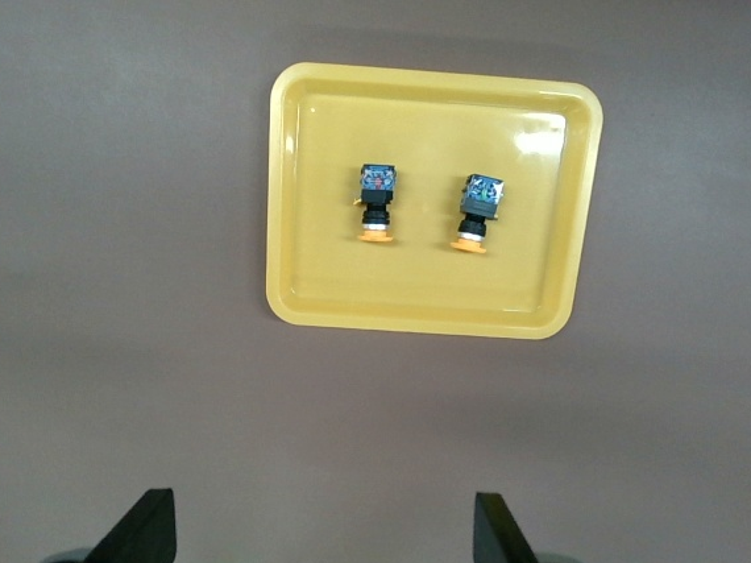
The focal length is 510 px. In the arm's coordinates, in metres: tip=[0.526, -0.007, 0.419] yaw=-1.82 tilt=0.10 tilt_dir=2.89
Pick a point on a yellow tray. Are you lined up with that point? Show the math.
Yellow tray: at (413, 318)
Going straight down, the gripper lands at: (349, 290)
Error right in the picture ~ 0.069 m
Error up in the picture ~ -0.029 m
Picture right, in the arm's axes = (cos(yaw), sin(yaw)) = (cos(-1.82), sin(-1.82)) = (-0.247, -0.969)
Picture up, in the arm's axes = (-sin(yaw), cos(yaw)) = (0.969, -0.247)
Move = error right * picture right + error up * picture up = 0.069 * (-0.247, -0.969) + (-0.029) * (0.969, -0.247) = (-0.045, -0.060) m
New position = tip + move = (0.526, -0.007) + (-0.045, -0.060) = (0.481, -0.067) m
Distance to move = sqrt((-0.045)**2 + (-0.060)**2) = 0.075 m
Lined up (within 0.02 m)? 0.075 >= 0.02, so no
